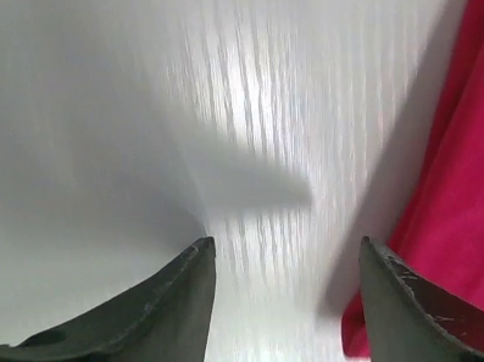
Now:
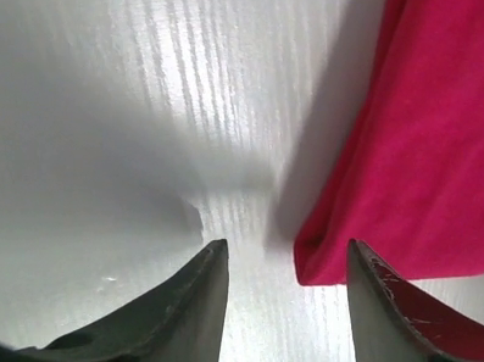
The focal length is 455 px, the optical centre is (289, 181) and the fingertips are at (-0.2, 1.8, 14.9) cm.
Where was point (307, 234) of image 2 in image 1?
[354, 309]
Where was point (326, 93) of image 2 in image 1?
[379, 182]
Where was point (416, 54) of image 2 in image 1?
[466, 147]
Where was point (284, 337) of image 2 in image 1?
out of view
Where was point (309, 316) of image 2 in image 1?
out of view
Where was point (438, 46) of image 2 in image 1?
out of view
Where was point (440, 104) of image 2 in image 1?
out of view
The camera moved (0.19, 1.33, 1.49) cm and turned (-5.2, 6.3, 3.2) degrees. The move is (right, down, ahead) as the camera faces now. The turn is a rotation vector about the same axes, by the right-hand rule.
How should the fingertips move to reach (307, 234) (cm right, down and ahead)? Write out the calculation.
In image 1: (354, 309)
Lens distortion: small
With the camera's turn undone = (354, 309) rotated by (5.2, -6.3, -3.2) degrees = (308, 262)
Parallax in y = 262 - 234 = 28 px
Pixels from centre = 262 - 181 = 81 px
Depth = (focal length × move down - pixels from centre × move ahead) / parallax = (455 × 1.33 - 81 × 1.49) / 28 = (605.15 - 120.69) / 28 = 484.46 / 28 = 17.3 cm
Right of the camera = (x - centre x) × depth / focal length = (307 - 289) × 17.3 / 455 = 0.7 cm
Down from the camera = (y - centre y) × depth / focal length = (234 - 181) × 17.3 / 455 = 2.0 cm
Offset = (right, down, depth) - fingertips = (0.7, 2.0, 17.3) - (-0.2, 1.8, 14.9) = (0.9, 0.2, 2.4) cm
Is that point where the fingertips would close? no
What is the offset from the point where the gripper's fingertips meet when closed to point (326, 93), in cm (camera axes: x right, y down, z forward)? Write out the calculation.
In image 1: (379, 182)
Lens distortion: small
With the camera's turn undone = (379, 182) rotated by (5.2, -6.3, -3.2) degrees = (327, 137)
Parallax in y = 137 - 93 = 44 px
Pixels from centre = 137 - 181 = -44 px
Depth = (focal length × move down - pixels from centre × move ahead) / parallax = (455 × 1.33 - (-44) × 1.49) / 44 = (605.15 - (-65.56)) / 44 = 670.71 / 44 = 15.2 cm
Right of the camera = (x - centre x) × depth / focal length = (326 - 289) × 15.2 / 455 = 1.2 cm
Down from the camera = (y - centre y) × depth / focal length = (93 - 181) × 15.2 / 455 = -2.9 cm
Offset = (right, down, depth) - fingertips = (1.2, -2.9, 15.2) - (-0.2, 1.8, 14.9) = (1.4, -4.7, 0.3) cm
Is that point where the fingertips would close? no
